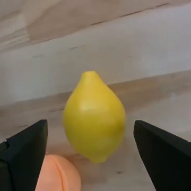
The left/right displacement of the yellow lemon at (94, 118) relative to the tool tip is 0.2 centimetres right.
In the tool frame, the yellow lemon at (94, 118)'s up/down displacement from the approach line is 0.4 centimetres up.
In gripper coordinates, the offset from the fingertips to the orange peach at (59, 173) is 2.4 centimetres left, 5.0 centimetres down and 1.2 centimetres forward.
